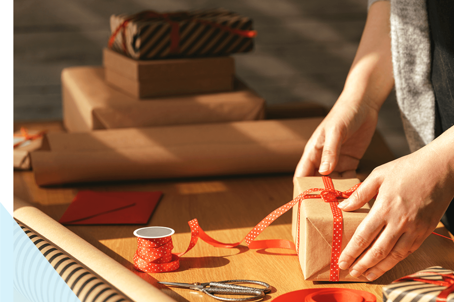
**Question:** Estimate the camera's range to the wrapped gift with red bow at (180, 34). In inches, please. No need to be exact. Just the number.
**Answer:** 60

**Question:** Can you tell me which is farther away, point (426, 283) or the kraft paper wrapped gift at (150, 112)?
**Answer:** kraft paper wrapped gift at (150, 112)

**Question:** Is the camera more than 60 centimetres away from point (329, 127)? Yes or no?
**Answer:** yes

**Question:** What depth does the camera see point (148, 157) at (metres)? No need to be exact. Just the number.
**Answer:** 1.38

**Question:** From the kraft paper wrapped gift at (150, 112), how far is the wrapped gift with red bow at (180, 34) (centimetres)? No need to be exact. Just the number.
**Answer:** 16

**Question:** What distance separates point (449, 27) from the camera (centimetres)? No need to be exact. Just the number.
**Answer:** 116

